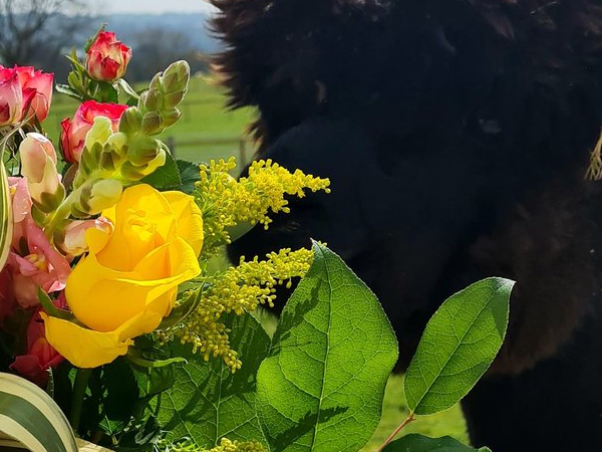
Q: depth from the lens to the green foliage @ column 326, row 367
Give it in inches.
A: The green foliage @ column 326, row 367 sits about 21.5 inches away.
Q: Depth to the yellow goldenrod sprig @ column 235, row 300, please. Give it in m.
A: It's 0.526 metres away.
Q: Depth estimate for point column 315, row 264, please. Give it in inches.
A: I'd estimate 21.7 inches.
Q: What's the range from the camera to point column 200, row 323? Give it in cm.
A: Maybe 52.5 centimetres.
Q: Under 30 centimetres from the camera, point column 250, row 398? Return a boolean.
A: false
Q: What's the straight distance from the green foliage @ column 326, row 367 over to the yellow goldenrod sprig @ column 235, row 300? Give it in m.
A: Close to 0.046 metres.
